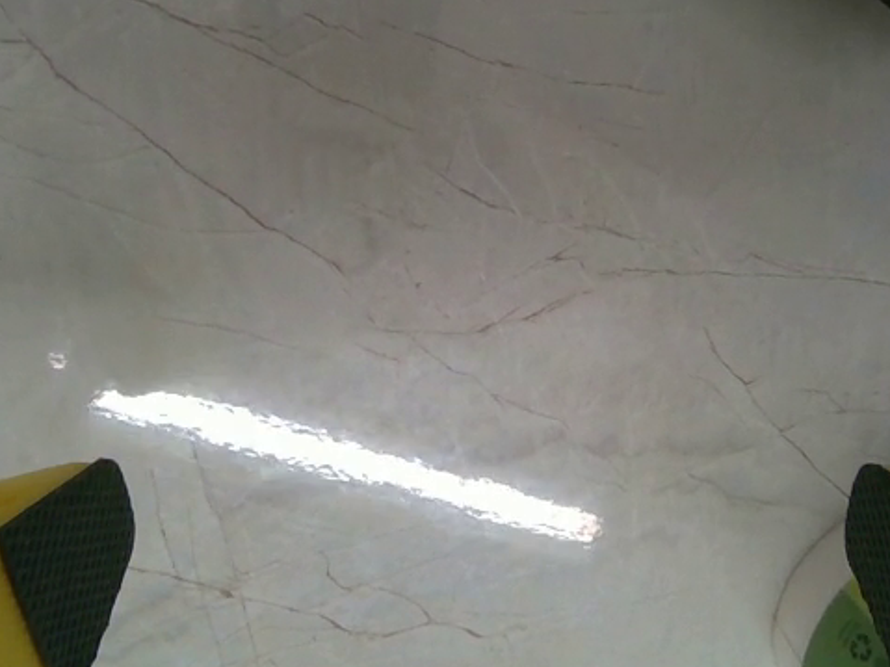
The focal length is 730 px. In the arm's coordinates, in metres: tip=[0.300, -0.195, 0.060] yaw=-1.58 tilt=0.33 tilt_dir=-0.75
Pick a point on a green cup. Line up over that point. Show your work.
Green cup: at (851, 638)
Spot straight below the gripper: (434, 371)
Error right in the image ≈ 0.081 m
Error up in the image ≈ -0.057 m
Image right, in the arm's axes = (cos(yaw), sin(yaw)) = (cos(-1.58), sin(-1.58)) = (-0.009, -1.000)
Image up, in the arm's axes = (-sin(yaw), cos(yaw)) = (1.000, -0.009)
Move = error right * image right + error up * image up = 0.081 * (-0.009, -1.000) + (-0.057) * (1.000, -0.009) = (-0.058, -0.080) m
Target = tip + move = (0.300, -0.195) + (-0.058, -0.080) = (0.242, -0.275) m
Distance to move = sqrt((-0.058)^2 + (-0.080)^2) = 0.099 m
Lined up before moving (within 0.02 m)? 0.099 >= 0.02, so no
